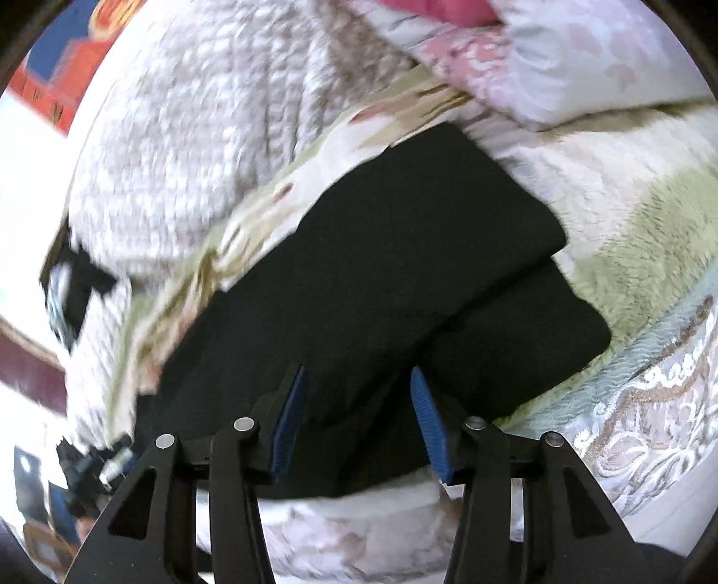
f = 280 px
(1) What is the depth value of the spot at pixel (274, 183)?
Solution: 42.2cm
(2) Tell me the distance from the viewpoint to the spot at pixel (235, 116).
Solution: 37.0cm
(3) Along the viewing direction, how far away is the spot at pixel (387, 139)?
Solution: 25.4cm
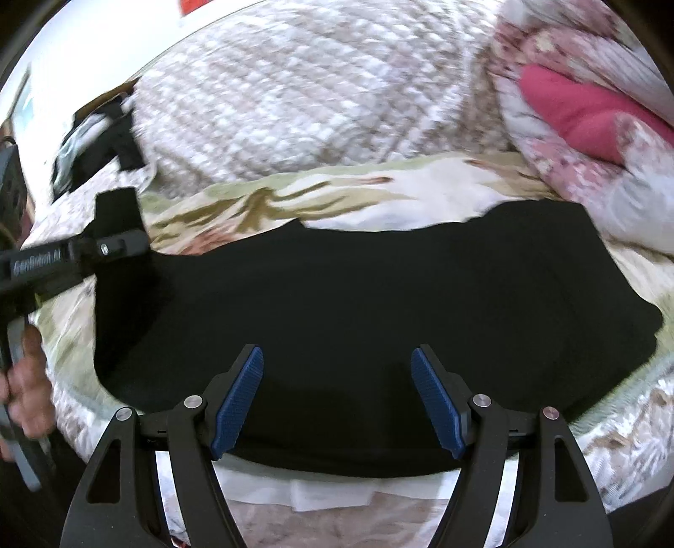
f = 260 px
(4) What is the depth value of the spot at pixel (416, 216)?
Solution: 27.0cm
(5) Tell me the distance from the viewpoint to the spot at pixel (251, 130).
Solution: 47.0cm
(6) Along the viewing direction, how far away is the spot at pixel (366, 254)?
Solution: 21.6cm
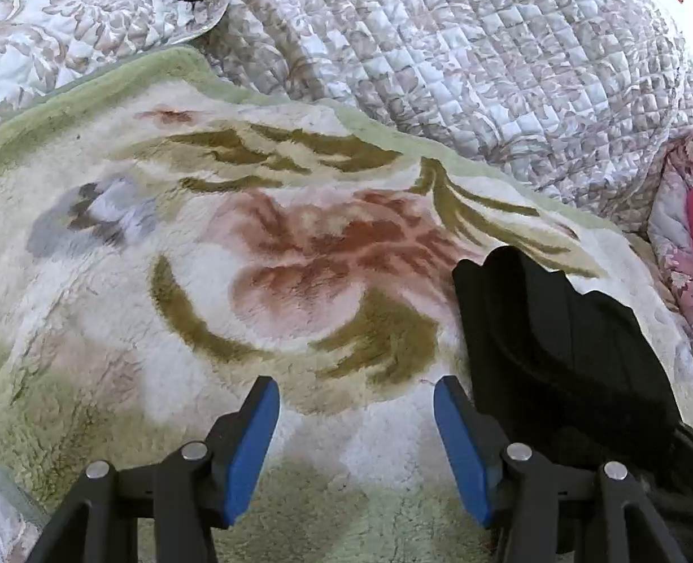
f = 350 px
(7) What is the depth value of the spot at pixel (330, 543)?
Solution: 10.8cm
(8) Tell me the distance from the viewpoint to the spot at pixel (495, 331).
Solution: 18.7cm
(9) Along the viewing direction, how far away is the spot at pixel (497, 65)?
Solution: 41.2cm
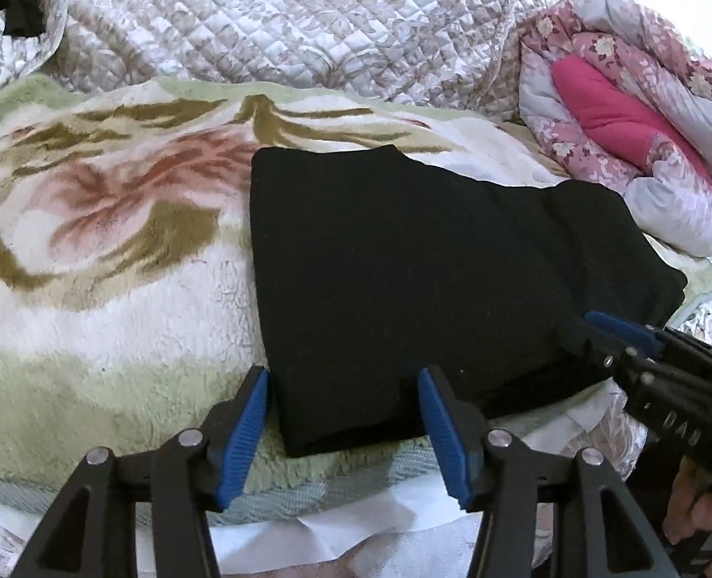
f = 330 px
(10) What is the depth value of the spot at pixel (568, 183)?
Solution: 30.4cm
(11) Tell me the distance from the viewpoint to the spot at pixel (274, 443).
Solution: 10.7cm
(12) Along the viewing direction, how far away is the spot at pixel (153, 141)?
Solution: 25.8cm
